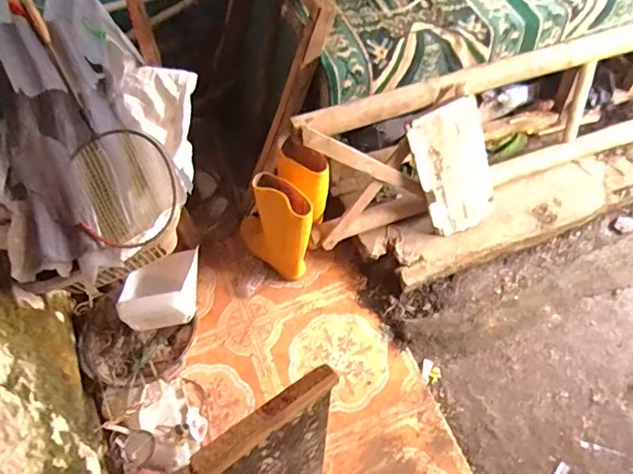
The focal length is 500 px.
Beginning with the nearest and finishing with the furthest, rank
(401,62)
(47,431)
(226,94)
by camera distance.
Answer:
1. (47,431)
2. (401,62)
3. (226,94)

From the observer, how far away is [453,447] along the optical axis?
1.291 m

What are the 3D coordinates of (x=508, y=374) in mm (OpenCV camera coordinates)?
(551, 395, 1421)

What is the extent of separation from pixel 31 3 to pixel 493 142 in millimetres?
1368

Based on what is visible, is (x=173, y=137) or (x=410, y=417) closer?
(x=173, y=137)

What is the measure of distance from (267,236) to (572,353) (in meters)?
0.961

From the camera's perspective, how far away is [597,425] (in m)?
1.345

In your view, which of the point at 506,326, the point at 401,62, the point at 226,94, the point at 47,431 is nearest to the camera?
the point at 47,431

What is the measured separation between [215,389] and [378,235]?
0.660 meters

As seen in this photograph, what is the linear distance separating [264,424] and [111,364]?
86.6 cm

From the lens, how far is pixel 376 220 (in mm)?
1539

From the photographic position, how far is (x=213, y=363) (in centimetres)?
143.6

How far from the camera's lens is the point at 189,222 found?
4.662 ft

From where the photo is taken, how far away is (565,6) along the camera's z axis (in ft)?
4.206

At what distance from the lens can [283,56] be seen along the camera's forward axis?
1.556 meters

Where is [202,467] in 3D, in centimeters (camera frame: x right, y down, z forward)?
(-11.2, 22.8, 49.0)

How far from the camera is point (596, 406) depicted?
4.501 ft

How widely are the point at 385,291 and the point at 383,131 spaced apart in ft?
1.651

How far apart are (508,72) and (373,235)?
0.585 meters

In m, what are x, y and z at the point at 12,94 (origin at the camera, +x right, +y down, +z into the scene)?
(-0.604, -0.283, 0.986)

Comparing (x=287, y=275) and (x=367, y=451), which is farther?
(x=287, y=275)

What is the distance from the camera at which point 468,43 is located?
49.99 inches

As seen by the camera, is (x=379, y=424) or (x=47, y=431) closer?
(x=47, y=431)
